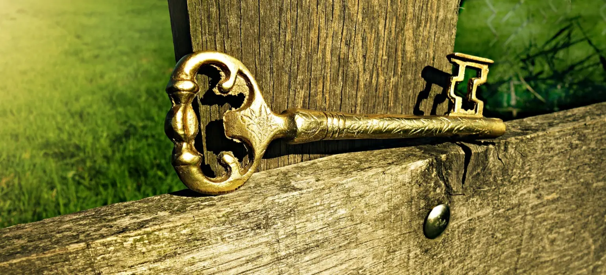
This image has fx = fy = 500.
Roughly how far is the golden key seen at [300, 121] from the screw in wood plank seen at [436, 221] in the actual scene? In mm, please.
108
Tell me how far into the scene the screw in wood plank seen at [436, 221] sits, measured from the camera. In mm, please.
289
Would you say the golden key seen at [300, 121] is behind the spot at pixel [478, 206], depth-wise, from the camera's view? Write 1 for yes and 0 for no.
0
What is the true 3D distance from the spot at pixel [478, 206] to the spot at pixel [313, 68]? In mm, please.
133
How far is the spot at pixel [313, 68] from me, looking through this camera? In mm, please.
260
